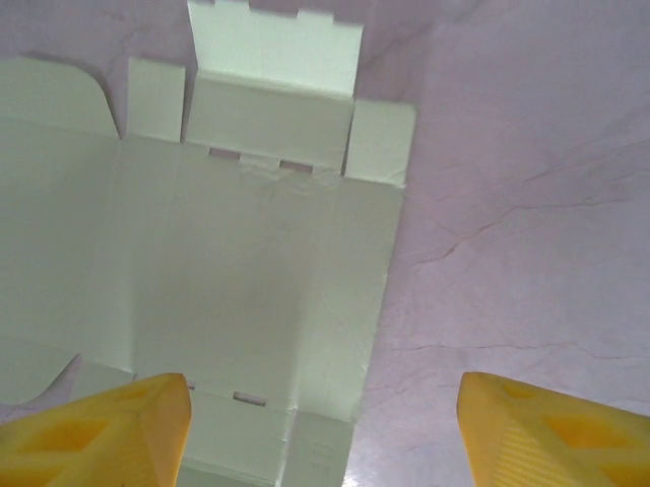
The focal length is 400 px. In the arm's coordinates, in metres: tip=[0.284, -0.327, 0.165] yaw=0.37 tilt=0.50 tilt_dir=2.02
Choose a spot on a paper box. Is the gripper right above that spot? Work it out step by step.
Paper box: pixel (158, 254)
Where the gripper would land: (331, 315)
Offset right in the image ≈ -0.107 m
Offset up in the image ≈ 0.038 m
Image right, in the arm's axes = (cos(yaw), sin(yaw)) = (cos(0.37), sin(0.37)) = (0.932, 0.362)
Image up, in the arm's axes = (-sin(yaw), cos(yaw)) = (-0.362, 0.932)
Move = offset right * image right + offset up * image up = -0.107 * (0.932, 0.362) + 0.038 * (-0.362, 0.932) = (-0.113, -0.003) m
New position = tip + move = (0.284, -0.327) + (-0.113, -0.003) = (0.171, -0.330) m
Distance to move = sqrt((-0.113)^2 + (-0.003)^2) = 0.113 m
Lined up (within 0.02 m)? 0.113 >= 0.02, so no
